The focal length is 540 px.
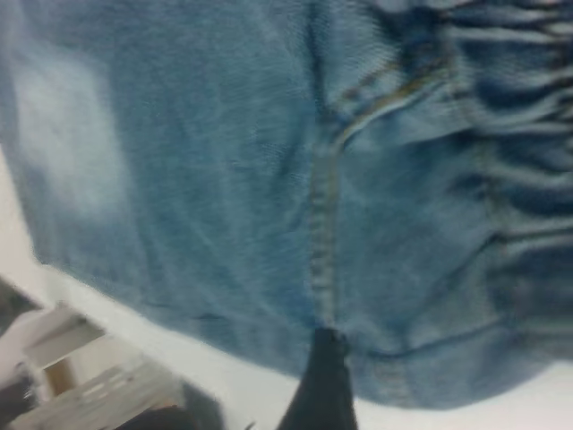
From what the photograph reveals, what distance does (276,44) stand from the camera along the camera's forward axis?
171mm

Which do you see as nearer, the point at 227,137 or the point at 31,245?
the point at 227,137

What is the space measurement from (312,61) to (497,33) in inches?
2.22

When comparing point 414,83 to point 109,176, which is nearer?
point 414,83

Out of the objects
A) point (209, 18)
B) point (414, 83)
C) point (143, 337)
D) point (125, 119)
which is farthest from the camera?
point (143, 337)

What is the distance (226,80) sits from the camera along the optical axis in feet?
0.65

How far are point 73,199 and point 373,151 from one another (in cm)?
28.0

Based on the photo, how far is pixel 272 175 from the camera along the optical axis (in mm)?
197

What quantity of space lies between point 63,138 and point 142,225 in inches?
3.79

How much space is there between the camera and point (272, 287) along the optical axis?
22.1cm

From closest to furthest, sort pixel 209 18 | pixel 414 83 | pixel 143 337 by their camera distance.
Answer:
pixel 414 83 < pixel 209 18 < pixel 143 337

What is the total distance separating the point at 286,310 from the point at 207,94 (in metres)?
0.09

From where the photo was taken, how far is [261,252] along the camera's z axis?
0.22 metres

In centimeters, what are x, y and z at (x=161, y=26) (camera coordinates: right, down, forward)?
(-4.7, -7.6, 21.4)

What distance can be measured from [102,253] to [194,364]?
10.6 cm

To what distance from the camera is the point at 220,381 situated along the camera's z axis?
30.7 centimetres

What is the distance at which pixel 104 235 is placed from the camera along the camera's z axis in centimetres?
35.7

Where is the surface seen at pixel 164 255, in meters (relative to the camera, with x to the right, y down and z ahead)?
(-0.064, 0.019, 0.295)

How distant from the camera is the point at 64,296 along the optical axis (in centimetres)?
49.5

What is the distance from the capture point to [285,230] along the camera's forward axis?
0.20m

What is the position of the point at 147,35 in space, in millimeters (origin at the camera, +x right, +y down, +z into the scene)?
(-55, -76, 225)

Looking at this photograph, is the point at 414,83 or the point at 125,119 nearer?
the point at 414,83

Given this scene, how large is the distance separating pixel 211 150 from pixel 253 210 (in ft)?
0.10
